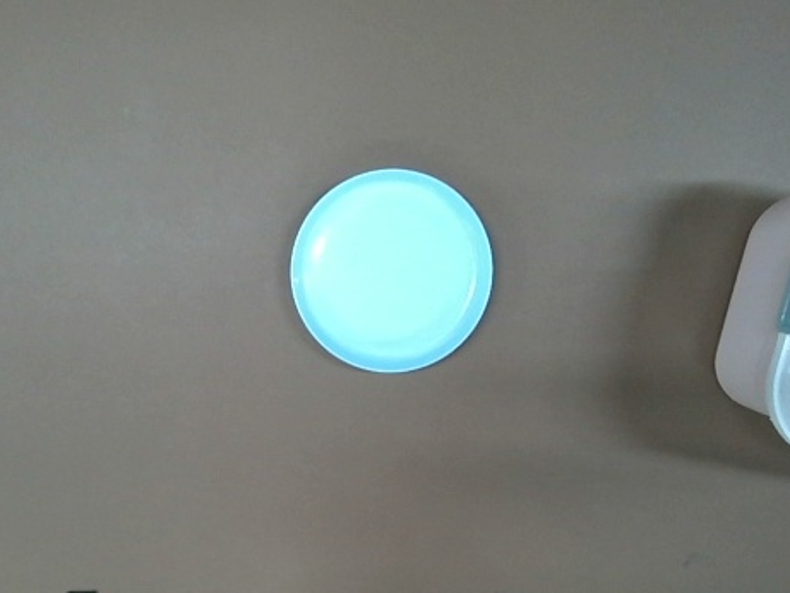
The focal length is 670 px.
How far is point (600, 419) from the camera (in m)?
0.643
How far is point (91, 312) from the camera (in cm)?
64.9
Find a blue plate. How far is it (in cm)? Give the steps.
Location: (391, 261)
Edges: (391, 170), (391, 372)
Size in the image = 372 - 170 = 202 px
Actual size: about 18.5 cm
Distance from the camera = focal length * actual size / size in the image = 670 * 18.5 / 202 = 61.4 cm
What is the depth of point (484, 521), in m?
0.663
